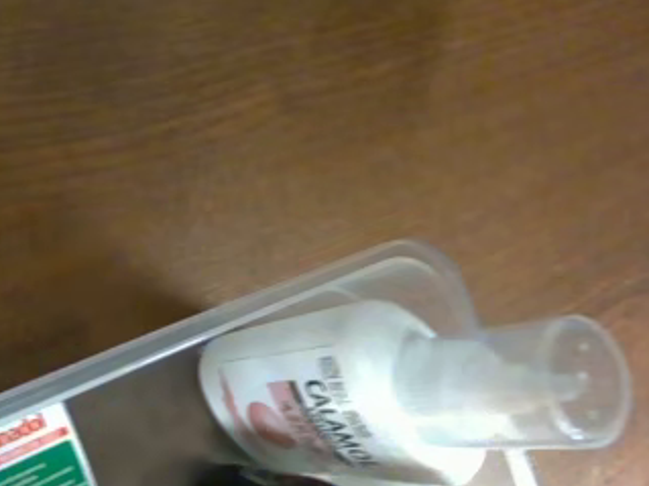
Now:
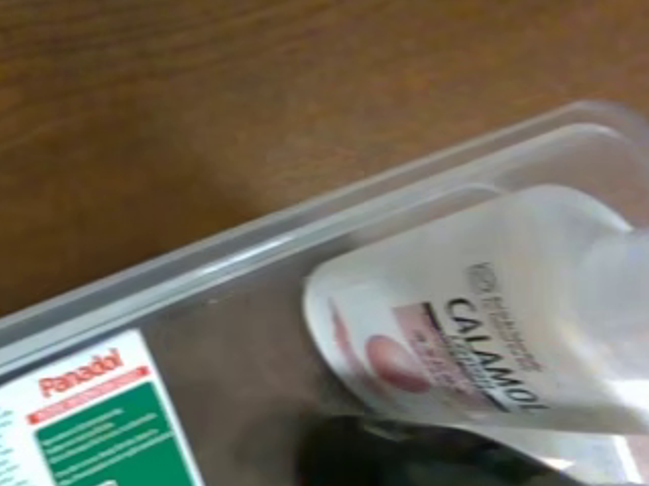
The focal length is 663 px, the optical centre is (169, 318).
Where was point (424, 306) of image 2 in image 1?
[289, 383]
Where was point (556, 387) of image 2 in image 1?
[383, 449]
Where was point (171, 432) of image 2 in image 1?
[86, 482]
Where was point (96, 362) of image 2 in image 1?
[24, 424]
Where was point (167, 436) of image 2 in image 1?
[82, 485]
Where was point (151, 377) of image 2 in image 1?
[70, 436]
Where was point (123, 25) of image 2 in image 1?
[52, 130]
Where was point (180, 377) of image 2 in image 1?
[93, 434]
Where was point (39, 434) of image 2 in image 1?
out of view
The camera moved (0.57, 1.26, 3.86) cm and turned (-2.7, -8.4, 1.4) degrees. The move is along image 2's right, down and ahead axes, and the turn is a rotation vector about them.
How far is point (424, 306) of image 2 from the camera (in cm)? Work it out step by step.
Same point in image 1: (289, 383)
Lens distortion: small
With the camera's turn undone = (289, 383) rotated by (2.7, 8.4, -1.4) degrees = (394, 349)
Parallax in y = 349 − 306 = 43 px
Pixels from centre = 349 − 318 = 31 px
Depth = (focal length × move down − pixels from centre × move ahead) / parallax = (663 × 1.26 − 31 × 3.86) / 43 = (835.38 − 119.66) / 43 = 715.72 / 43 = 16.6 cm
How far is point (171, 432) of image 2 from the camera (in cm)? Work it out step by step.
Same point in image 1: (86, 482)
Lens distortion: small
With the camera's turn undone = (86, 482) rotated by (2.7, 8.4, -1.4) degrees = (188, 449)
Parallax in x = 188 − 171 = 17 px
Pixels from centre = 188 − 169 = 19 px
Depth = (focal length × move right − pixels from centre × move ahead) / parallax = (663 × 0.57 − 19 × 3.86) / 17 = (377.91 − 73.34) / 17 = 304.57 / 17 = 17.9 cm
